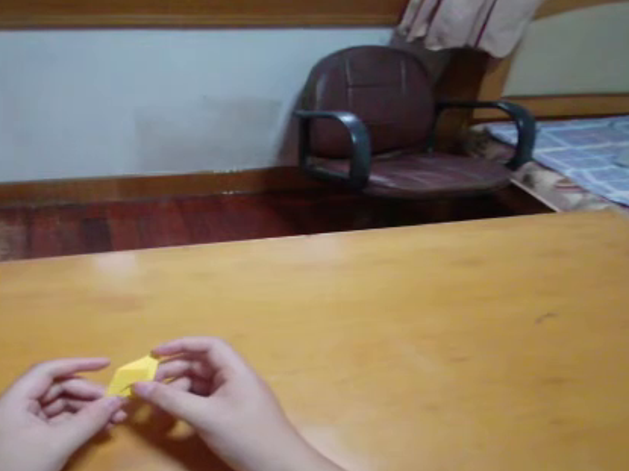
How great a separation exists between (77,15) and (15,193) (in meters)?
0.773

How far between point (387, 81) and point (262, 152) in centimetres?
48.9

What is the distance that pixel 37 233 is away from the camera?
1.537 metres

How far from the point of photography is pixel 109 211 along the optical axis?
65.23 inches

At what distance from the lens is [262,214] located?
2.008 meters

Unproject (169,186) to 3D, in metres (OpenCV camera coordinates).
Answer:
(-0.572, -0.265, 1.876)

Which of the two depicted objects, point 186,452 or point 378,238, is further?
point 378,238

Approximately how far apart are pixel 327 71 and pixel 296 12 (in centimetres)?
22.9

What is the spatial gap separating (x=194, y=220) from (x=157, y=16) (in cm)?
80.6

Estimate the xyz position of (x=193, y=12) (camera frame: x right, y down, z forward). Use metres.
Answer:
(-0.362, -0.838, 1.485)

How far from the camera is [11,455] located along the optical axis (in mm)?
218

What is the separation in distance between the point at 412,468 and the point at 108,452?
0.230 metres

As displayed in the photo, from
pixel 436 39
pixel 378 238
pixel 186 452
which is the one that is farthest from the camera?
pixel 436 39

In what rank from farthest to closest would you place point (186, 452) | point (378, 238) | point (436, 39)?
point (436, 39)
point (378, 238)
point (186, 452)

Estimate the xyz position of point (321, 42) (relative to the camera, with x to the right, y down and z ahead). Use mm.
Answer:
(-3, -788, 1703)

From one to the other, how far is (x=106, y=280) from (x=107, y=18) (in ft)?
4.373

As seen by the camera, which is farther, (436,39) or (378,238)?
(436,39)

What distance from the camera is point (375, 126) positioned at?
1741 mm

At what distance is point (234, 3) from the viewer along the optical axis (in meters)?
1.519

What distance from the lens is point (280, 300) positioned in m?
0.484

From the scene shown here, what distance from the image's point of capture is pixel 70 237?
153.0 centimetres

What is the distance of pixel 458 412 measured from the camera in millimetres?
408

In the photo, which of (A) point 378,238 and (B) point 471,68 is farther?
(B) point 471,68
